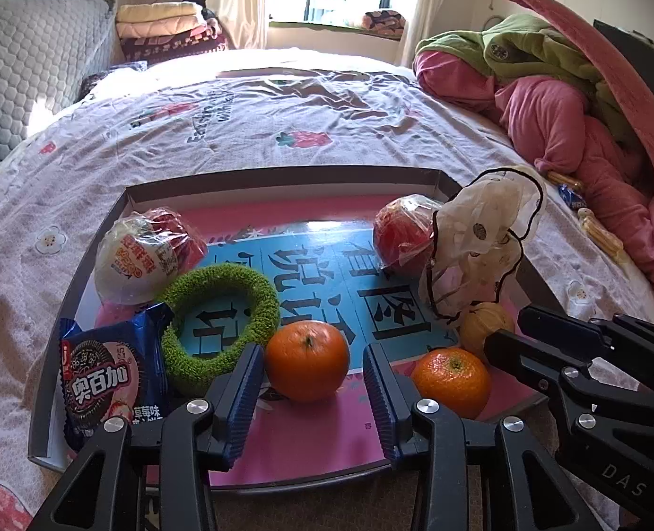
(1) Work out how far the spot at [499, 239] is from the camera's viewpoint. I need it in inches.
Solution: The camera is 5.9 inches from the spot at [499, 239].
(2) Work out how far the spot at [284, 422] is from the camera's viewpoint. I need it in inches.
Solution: The camera is 4.7 inches from the spot at [284, 422].
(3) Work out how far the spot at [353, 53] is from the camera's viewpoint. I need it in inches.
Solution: The camera is 87.9 inches from the spot at [353, 53].
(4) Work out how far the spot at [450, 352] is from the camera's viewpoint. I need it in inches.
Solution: The camera is 4.8 inches from the spot at [450, 352].
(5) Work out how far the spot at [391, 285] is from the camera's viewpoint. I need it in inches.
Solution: The camera is 7.4 inches from the spot at [391, 285].
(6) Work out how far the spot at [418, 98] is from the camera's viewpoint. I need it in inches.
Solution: The camera is 23.4 inches from the spot at [418, 98].
